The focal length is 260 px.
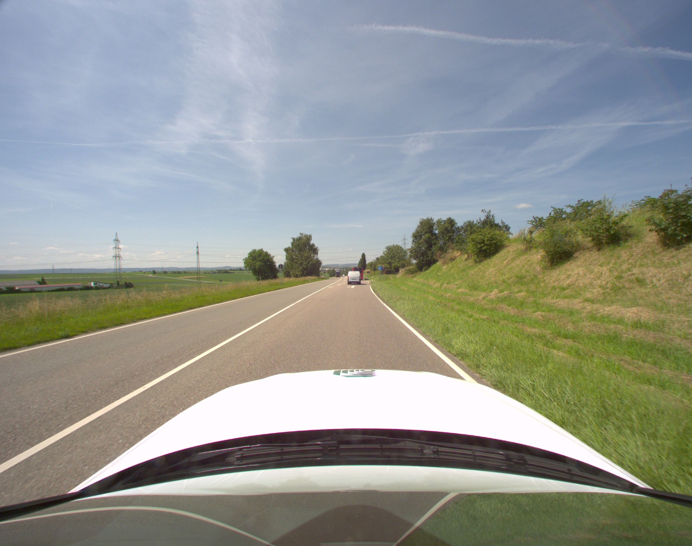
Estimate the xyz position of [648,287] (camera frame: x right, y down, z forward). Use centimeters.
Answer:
(738, 39, 641)

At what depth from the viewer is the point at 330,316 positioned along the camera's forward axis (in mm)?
9235

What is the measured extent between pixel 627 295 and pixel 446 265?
17.8m

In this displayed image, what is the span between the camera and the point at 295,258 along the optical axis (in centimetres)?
7953

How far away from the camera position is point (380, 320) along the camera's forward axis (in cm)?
838

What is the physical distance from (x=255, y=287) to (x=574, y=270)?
23884 mm

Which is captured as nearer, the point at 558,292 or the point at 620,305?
the point at 620,305

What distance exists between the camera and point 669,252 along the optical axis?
7.09 m

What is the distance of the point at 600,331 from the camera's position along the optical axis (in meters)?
5.77

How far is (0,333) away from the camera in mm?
6460

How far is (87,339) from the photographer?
20.0 feet

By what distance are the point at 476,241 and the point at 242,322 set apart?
16.1 metres

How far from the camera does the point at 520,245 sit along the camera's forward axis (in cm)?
1529

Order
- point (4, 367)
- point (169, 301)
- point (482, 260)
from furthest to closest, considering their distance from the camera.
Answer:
point (482, 260) > point (169, 301) > point (4, 367)

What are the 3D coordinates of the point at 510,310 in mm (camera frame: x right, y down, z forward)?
(5673, 1376, 9232)

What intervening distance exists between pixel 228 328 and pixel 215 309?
455cm

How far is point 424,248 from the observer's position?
167 ft

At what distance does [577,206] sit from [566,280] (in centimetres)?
4217

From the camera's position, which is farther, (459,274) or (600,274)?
(459,274)

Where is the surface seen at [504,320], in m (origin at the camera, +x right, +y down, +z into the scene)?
(4.97, 1.58, 8.39)

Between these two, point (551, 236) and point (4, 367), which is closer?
point (4, 367)

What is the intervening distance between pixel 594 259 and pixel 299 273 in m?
66.8

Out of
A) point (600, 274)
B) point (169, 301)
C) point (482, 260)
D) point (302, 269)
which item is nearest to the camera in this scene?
point (600, 274)
